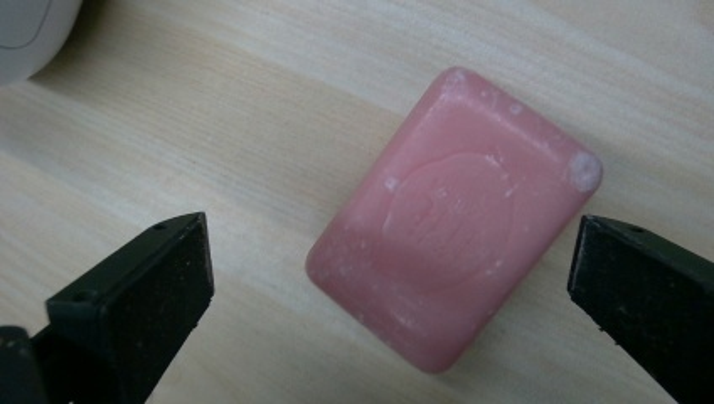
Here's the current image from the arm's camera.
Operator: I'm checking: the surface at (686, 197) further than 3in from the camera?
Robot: Yes.
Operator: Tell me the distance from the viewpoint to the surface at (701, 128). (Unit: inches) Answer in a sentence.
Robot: It's 4.5in away.
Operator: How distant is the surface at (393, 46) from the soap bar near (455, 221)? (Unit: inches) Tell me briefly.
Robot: Close to 2.8in.
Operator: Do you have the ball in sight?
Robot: No.
